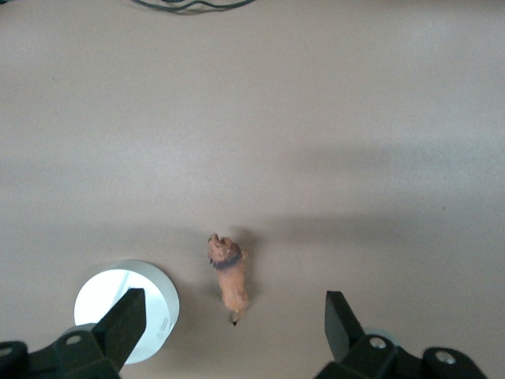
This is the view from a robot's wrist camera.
Query: Would you say the lion statue at pixel 229,272 is wider than 3 inches?
Result: nope
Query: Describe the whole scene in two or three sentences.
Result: A small orange-brown animal figurine with a dark band around its neck area and a dark-tipped tail lies on a pale surface, near a round white object. Black gripper fingers reach in from the bottom left and bottom right. Part of a dark cable shows at the top edge.
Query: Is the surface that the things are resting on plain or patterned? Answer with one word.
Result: Plain
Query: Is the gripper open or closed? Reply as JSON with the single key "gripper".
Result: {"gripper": "open"}
